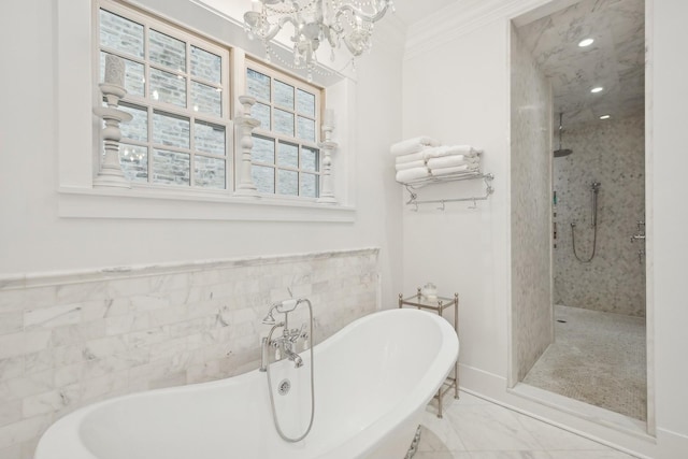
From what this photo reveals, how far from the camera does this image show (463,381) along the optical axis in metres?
2.27

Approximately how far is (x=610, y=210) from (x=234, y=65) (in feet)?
15.6

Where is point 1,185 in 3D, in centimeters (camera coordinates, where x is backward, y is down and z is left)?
(-97, -14, 109)

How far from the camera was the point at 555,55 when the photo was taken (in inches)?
96.9

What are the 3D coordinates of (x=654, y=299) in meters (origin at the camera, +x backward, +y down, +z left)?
(-1.56, 0.36, -1.59)

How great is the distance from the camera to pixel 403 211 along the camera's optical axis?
104 inches

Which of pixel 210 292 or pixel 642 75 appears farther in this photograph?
pixel 642 75

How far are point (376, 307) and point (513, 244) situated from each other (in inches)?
42.5

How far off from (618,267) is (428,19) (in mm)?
3929

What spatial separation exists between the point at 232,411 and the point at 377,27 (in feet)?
8.58

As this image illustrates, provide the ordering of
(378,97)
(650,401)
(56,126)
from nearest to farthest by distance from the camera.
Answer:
(56,126)
(650,401)
(378,97)

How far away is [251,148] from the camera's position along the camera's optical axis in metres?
1.68

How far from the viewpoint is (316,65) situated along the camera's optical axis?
197 cm

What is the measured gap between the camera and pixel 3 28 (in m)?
0.98

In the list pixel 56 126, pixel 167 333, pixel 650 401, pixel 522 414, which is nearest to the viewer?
pixel 56 126

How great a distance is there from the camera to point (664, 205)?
1.53 meters

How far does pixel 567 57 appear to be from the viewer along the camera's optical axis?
2480mm

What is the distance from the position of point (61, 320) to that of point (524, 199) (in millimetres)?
2736

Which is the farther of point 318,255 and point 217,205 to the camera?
point 318,255

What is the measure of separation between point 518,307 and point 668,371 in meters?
0.77

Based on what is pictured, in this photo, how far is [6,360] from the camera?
97cm

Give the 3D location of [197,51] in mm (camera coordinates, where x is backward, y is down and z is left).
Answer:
(-1646, -964, 793)

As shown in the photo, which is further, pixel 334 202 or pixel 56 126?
pixel 334 202
